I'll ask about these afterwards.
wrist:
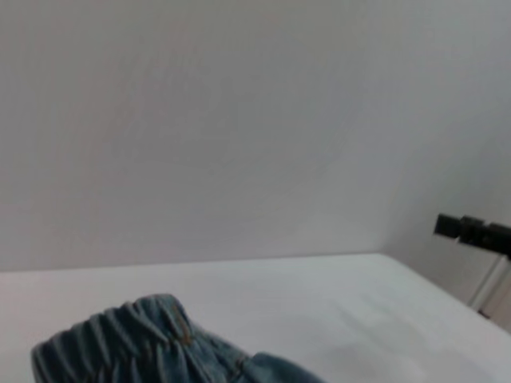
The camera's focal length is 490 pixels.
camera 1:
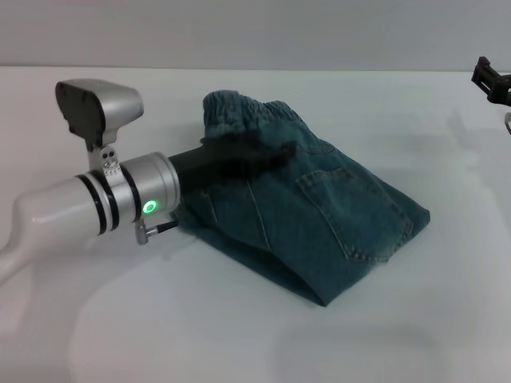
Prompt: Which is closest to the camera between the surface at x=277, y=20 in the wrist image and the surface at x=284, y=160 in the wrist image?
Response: The surface at x=277, y=20 in the wrist image

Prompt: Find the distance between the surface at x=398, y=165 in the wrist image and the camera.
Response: 60.8 cm

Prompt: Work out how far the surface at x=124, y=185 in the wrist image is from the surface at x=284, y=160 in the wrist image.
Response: 16.8 cm

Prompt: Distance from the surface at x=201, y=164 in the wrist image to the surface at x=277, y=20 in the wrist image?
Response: 12.7 cm

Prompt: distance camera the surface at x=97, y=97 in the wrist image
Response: 30.7 cm

